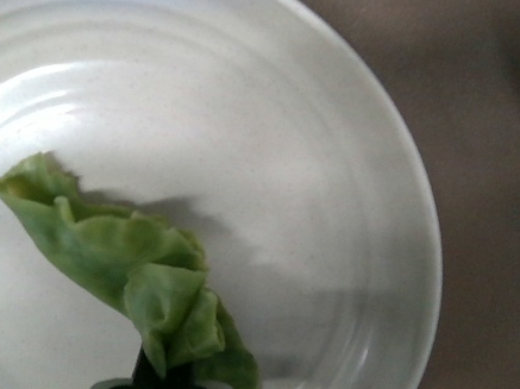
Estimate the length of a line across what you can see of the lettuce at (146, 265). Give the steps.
Actual size ~ 3.4 cm
Edges: (107, 304), (183, 230)
Size in the image = sqrt((183 - 107)**2 + (304 - 230)**2) = 106 px
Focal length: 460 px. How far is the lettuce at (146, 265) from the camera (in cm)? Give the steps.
Distance from the camera = focal length * actual size / size in the image = 460 * 3.4 / 106 = 14.8 cm
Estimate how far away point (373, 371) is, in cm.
14.9
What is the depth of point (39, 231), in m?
0.14
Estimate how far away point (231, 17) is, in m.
0.12
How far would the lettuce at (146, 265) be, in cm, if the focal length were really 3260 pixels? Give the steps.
Distance from the camera = focal length * actual size / size in the image = 3260 * 3.4 / 106 = 104.6 cm
